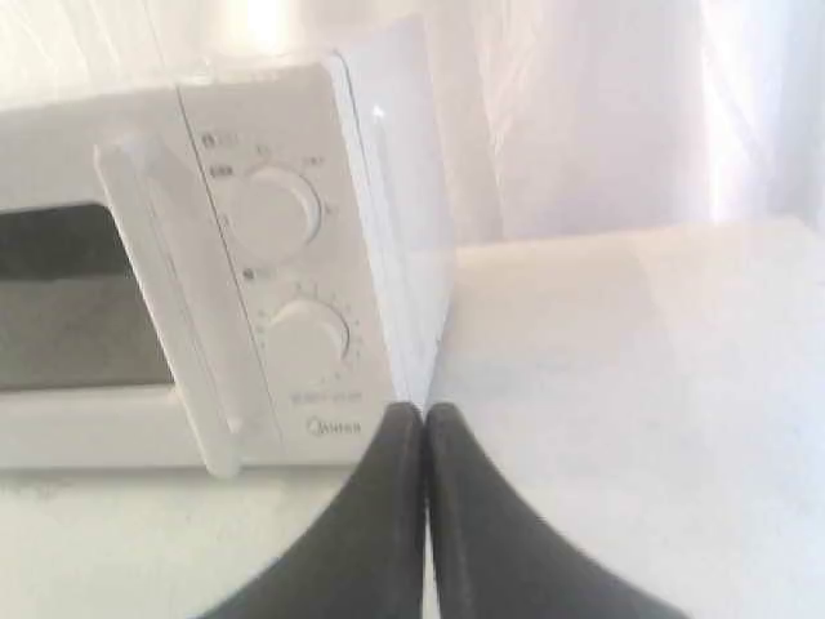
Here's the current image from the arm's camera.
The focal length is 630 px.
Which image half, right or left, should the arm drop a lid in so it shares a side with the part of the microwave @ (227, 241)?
left
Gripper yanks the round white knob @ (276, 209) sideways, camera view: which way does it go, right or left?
right
